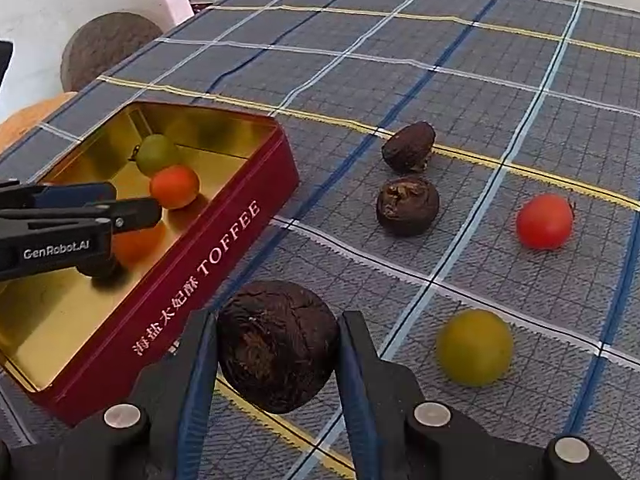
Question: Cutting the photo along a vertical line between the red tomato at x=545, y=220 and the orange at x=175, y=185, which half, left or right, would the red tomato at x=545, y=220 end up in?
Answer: right

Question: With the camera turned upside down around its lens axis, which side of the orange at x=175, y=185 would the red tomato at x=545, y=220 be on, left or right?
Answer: left

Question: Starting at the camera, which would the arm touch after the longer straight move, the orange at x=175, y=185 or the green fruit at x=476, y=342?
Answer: the orange

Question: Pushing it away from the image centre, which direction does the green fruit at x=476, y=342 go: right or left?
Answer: right

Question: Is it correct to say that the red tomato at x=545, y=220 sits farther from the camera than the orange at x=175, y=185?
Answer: no

